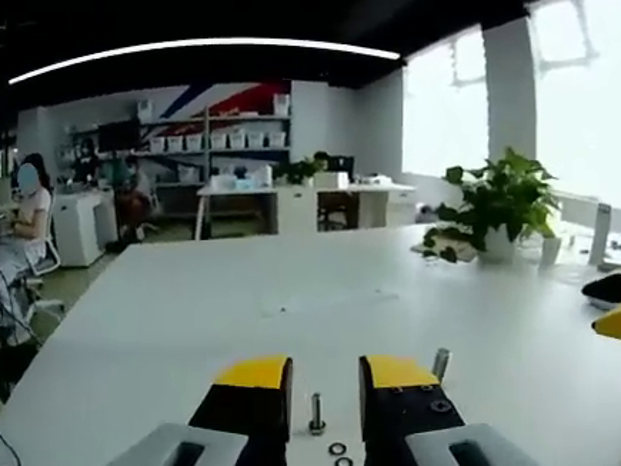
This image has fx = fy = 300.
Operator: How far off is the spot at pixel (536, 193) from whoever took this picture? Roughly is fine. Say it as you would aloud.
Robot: seventy centimetres
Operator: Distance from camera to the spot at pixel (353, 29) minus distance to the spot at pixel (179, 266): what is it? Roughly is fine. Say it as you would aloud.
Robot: two hundred fifty-three centimetres
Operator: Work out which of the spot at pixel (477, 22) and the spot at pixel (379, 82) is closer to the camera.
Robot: the spot at pixel (477, 22)
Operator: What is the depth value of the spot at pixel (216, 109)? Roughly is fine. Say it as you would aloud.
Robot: four hundred forty-one centimetres
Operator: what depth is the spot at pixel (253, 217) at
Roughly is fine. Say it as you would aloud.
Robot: four hundred eight centimetres
